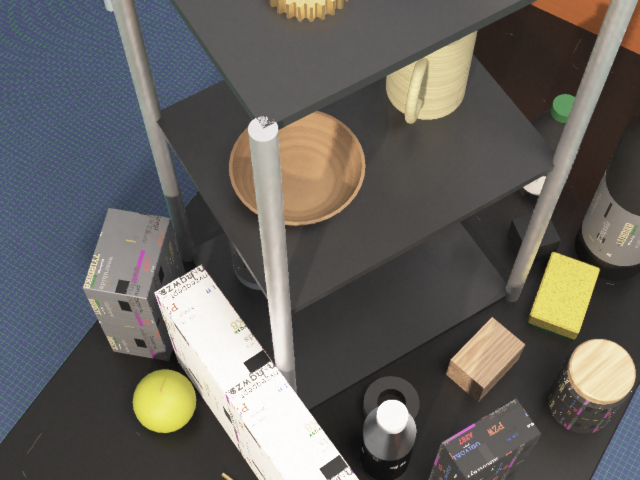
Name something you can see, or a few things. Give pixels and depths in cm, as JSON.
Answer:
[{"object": "box", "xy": [133, 281], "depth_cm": 104.4}, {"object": "jar", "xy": [591, 386], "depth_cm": 105.9}]

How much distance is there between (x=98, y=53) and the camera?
2.231m

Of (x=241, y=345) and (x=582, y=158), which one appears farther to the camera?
(x=582, y=158)

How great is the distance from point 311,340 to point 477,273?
0.700ft

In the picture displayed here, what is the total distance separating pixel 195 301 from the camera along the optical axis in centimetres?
101.4

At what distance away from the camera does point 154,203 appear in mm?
2059

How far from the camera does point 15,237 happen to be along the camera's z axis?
2.025 meters

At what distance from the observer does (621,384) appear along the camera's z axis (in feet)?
3.478

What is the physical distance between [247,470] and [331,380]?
136 millimetres

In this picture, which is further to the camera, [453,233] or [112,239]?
[453,233]

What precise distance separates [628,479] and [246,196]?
1155 mm

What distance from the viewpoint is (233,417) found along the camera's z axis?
40.02 inches

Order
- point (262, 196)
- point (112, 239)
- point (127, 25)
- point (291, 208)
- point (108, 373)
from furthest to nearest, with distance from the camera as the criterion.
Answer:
point (108, 373) > point (112, 239) > point (291, 208) > point (127, 25) > point (262, 196)

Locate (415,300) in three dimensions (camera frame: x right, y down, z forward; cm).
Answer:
(11.1, 7.1, 121.4)

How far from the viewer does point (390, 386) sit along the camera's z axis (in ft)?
3.791

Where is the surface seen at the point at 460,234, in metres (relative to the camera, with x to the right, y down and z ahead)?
(0.169, -0.007, 1.254)

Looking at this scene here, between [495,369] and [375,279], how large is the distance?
0.183 metres

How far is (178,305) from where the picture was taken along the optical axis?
3.322ft
